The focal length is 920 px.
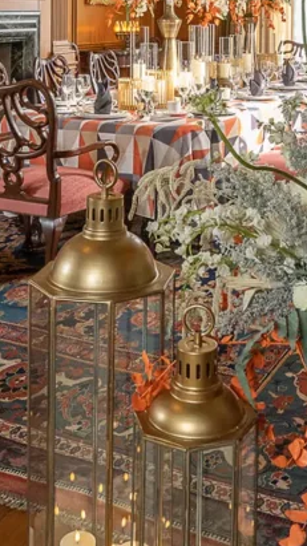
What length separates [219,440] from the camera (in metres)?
1.16

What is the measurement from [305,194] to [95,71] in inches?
235

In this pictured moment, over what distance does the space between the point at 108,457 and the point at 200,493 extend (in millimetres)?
183

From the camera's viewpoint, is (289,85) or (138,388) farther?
(289,85)

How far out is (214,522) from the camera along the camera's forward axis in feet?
4.26

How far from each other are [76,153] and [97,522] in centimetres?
243

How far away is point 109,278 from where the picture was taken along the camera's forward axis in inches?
51.9

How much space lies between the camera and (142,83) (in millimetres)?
4700

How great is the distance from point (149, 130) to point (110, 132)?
0.63 ft

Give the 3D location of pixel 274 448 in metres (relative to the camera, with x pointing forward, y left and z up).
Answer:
(2.55, -0.33, -0.48)

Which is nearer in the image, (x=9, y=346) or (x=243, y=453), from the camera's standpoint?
(x=243, y=453)

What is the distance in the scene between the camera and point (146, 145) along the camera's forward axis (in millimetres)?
4194

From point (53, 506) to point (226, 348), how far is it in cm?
175

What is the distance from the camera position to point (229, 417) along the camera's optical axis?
117cm

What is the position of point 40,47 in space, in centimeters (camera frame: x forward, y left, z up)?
(761, 94, 188)

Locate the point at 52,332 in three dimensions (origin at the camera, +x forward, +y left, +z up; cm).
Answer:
(138, 15, -9)

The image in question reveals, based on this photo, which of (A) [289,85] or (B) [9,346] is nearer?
(B) [9,346]

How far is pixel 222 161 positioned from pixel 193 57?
3.72m

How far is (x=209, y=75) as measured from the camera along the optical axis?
5.29 metres

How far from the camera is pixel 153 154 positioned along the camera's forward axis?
4.19 metres

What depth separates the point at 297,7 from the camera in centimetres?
1078

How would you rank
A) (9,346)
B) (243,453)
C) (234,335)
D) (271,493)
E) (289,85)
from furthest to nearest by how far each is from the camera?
(289,85), (9,346), (271,493), (234,335), (243,453)

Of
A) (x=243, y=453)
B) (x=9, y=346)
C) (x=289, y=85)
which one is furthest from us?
(x=289, y=85)
